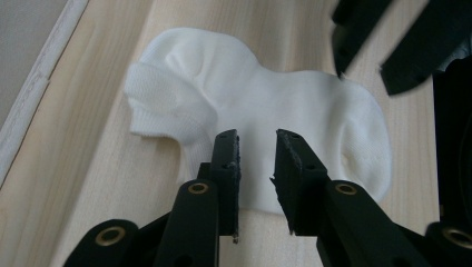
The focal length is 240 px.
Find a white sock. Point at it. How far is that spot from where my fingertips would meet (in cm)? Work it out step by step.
Where the fingertips would meet: at (256, 149), depth ~ 11.4 cm
White sock: at (202, 91), depth ~ 14.6 cm
Ahead = object depth - fingertip depth = 14.6 - 11.4 = 3.2 cm
Right of the fingertips ~ -3.0 cm
Down from the fingertips ~ -3.3 cm
Total distance = sqrt(ahead**2 + right**2 + down**2) = sqrt(3.2**2 + (-3.0)**2 + (-3.3)**2) = 5.5 cm
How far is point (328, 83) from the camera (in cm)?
15.7
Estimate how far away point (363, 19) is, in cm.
8.6
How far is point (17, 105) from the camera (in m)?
0.124
